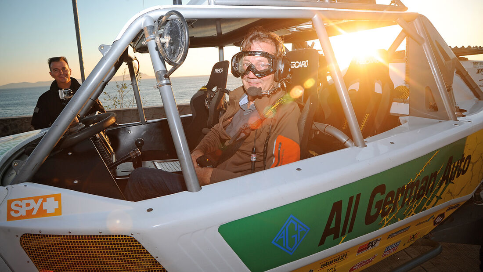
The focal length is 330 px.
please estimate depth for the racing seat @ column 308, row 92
about 132 centimeters

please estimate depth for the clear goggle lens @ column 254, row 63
about 145 centimeters

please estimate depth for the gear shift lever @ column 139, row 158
about 194 centimeters

